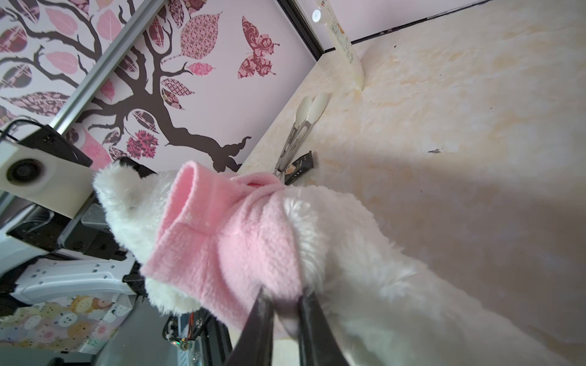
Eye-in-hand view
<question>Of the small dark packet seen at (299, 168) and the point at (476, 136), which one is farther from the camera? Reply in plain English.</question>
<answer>For the point at (476, 136) versus the small dark packet seen at (299, 168), the deeper object is the small dark packet seen at (299, 168).</answer>
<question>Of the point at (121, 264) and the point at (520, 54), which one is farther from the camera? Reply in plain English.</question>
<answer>For the point at (520, 54) versus the point at (121, 264), the deeper object is the point at (121, 264).</answer>
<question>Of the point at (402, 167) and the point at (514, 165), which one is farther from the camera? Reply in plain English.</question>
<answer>For the point at (514, 165) versus the point at (402, 167), the deeper object is the point at (402, 167).</answer>
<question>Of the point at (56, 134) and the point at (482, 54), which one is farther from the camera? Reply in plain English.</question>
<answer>For the point at (482, 54) versus the point at (56, 134), the deeper object is the point at (482, 54).</answer>
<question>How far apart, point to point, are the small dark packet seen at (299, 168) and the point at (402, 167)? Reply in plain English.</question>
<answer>In the real scene, the small dark packet seen at (299, 168) and the point at (402, 167) are separated by 0.200 metres, point to point.</answer>
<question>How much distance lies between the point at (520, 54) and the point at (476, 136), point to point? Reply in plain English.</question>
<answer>The real-world distance between the point at (520, 54) and the point at (476, 136) is approximately 0.128 metres.</answer>
